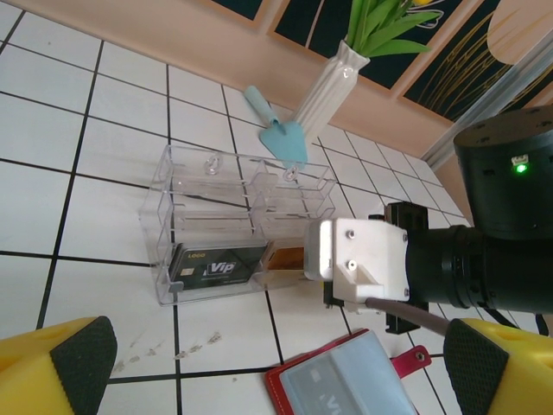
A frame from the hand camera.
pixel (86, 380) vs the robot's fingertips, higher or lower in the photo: lower
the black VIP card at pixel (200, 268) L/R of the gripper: left
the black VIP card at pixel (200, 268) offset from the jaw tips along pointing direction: 18 centimeters
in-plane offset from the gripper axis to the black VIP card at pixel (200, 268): left by 7 centimeters, then down by 11 centimeters
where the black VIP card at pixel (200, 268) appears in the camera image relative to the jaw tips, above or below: above
